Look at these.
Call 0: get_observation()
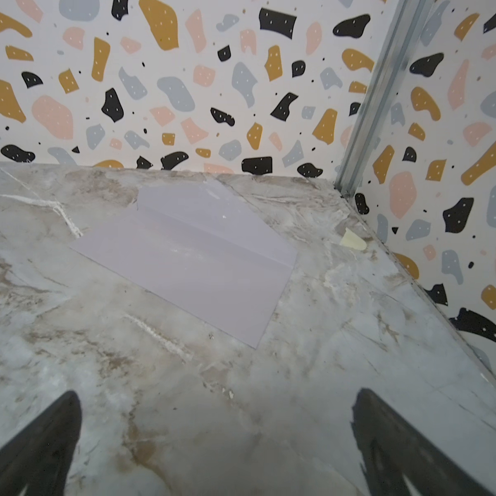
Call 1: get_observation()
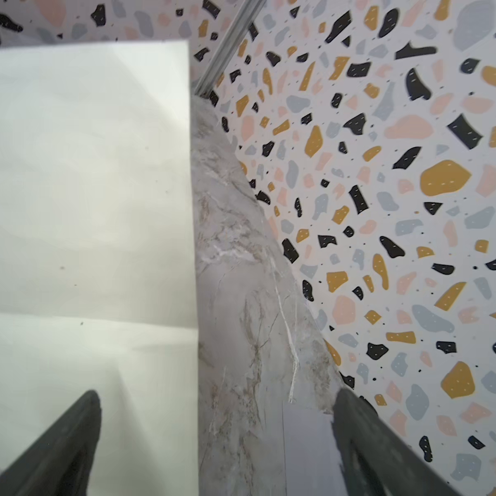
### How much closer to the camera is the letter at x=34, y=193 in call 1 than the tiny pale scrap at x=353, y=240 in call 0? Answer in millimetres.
257 mm

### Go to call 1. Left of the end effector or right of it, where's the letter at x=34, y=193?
Left

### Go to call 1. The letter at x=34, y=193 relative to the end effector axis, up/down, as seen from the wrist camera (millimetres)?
Up by 59 mm

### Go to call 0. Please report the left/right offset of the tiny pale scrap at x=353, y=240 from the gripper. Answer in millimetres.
Right by 175 mm

